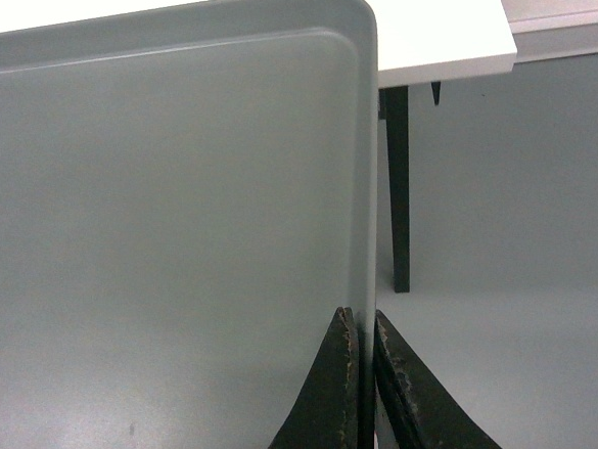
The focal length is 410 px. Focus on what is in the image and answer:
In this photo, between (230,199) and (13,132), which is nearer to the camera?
(230,199)

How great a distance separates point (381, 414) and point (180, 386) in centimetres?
5.7

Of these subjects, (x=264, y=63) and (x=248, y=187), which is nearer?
(x=248, y=187)

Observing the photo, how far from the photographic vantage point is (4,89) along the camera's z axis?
21.4 centimetres

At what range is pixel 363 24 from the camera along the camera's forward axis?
15.8cm

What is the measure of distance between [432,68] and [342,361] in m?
0.29

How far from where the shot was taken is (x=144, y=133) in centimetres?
16.8

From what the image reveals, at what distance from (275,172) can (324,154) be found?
0.059 ft

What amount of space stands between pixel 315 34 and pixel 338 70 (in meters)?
0.03

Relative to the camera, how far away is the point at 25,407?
0.379ft

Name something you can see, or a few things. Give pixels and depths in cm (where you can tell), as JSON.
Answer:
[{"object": "checkout", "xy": [431, 28], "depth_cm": 33.0}, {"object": "grey floor", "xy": [513, 284]}, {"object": "tray", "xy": [166, 232], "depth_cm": 13.9}]

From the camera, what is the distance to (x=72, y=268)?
0.453 ft

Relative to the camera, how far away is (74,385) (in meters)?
0.11

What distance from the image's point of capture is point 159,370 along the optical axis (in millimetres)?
112

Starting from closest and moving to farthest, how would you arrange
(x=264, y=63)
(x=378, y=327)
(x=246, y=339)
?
(x=378, y=327) → (x=246, y=339) → (x=264, y=63)

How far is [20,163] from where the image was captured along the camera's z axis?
0.18m

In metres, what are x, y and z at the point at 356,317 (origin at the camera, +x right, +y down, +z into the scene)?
(0.013, 0.021, 0.093)

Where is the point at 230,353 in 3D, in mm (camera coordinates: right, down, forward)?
(-18, 35, 111)
